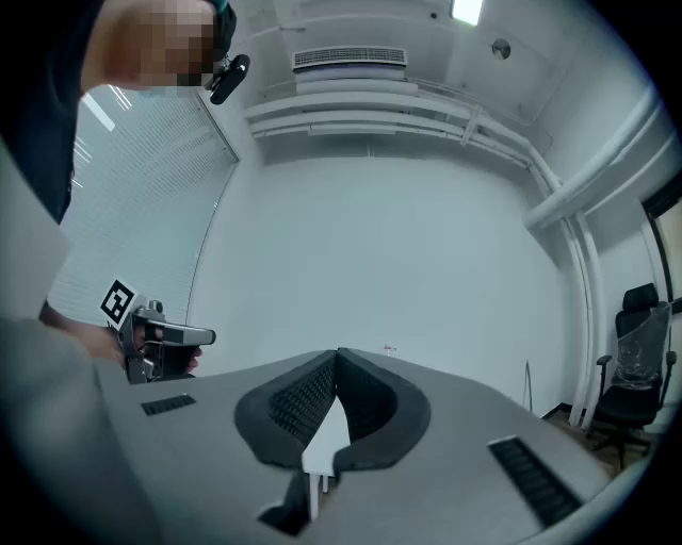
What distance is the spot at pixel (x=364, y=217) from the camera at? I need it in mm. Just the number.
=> 1183
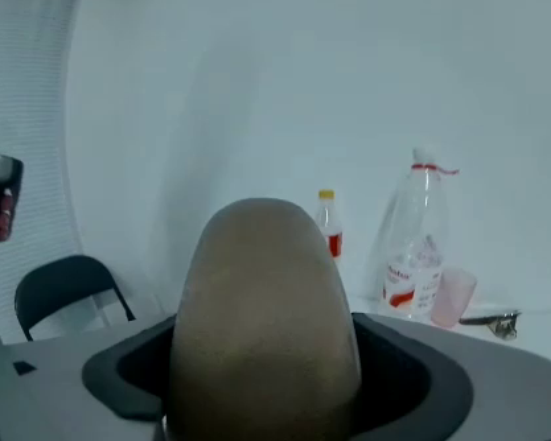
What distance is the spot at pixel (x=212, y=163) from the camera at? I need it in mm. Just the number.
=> 556
